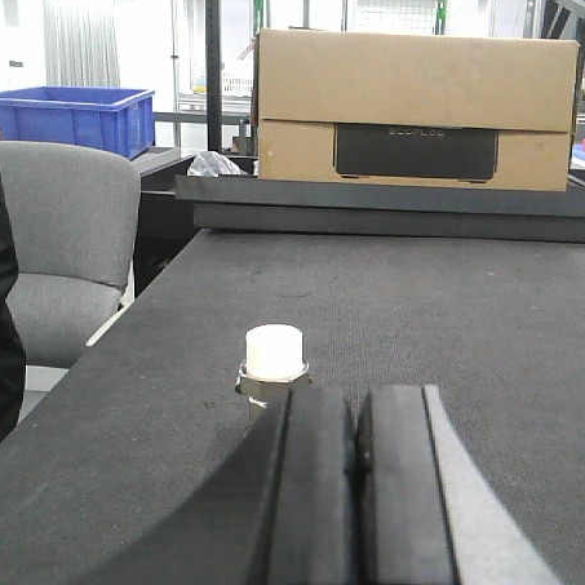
Longest visible extent of the cardboard box @ [357, 107]? Use a full sentence.
The length of the cardboard box @ [357, 107] is about 46 centimeters.
How wide must the gripper open to fit around the cardboard box @ [357, 107]? Use a full sentence.
The real-world width of the cardboard box @ [357, 107] is close to 21 centimeters.
please estimate depth for the cardboard box @ [357, 107]
Use a full sentence.
In camera coordinates, the cardboard box @ [357, 107] has a depth of 93 centimeters.
